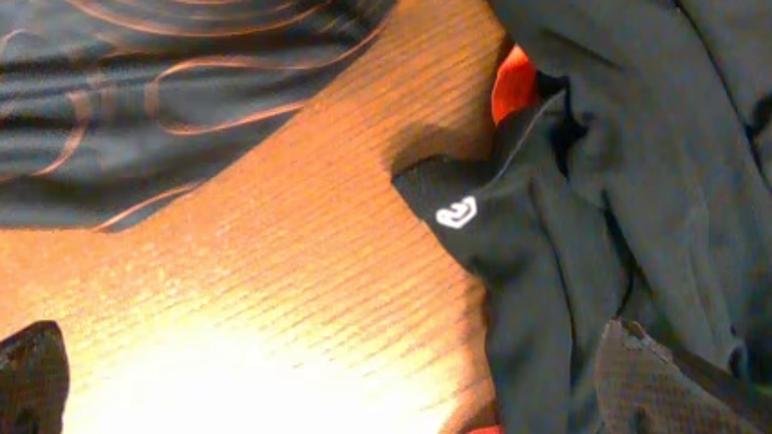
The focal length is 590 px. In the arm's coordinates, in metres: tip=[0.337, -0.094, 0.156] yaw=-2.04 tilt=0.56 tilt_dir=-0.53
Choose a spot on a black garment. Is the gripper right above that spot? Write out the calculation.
Black garment: pixel (691, 194)
Where the gripper would land: (314, 280)
Gap right in the picture ≈ 0.148 m
Gap up in the picture ≈ 0.036 m
Picture right, in the arm's axes = (cos(yaw), sin(yaw)) = (cos(-2.04), sin(-2.04)) = (-0.452, -0.892)
Picture up, in the arm's axes = (-sin(yaw), cos(yaw)) = (0.892, -0.452)
Move = gap right × picture right + gap up × picture up = 0.148 × (-0.452, -0.892) + 0.036 × (0.892, -0.452) = (-0.035, -0.148) m
New position = tip + move = (0.337, -0.094) + (-0.035, -0.148) = (0.302, -0.242) m
Distance to move = √((-0.035)² + (-0.148)²) = 0.152 m
Lined up (within 0.02 m)? 0.152 ≥ 0.02, so no
